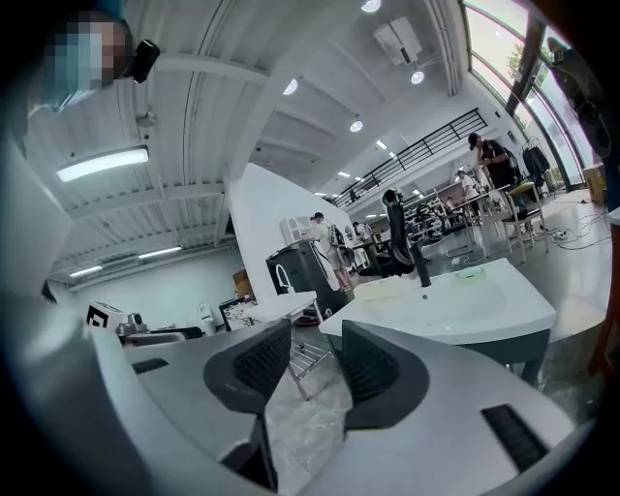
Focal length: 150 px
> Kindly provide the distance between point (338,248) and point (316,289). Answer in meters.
1.1
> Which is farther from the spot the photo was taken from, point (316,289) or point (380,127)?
point (380,127)
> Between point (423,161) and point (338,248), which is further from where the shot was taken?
point (423,161)
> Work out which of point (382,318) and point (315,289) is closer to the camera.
point (382,318)
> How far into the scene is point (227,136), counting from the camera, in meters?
1.5
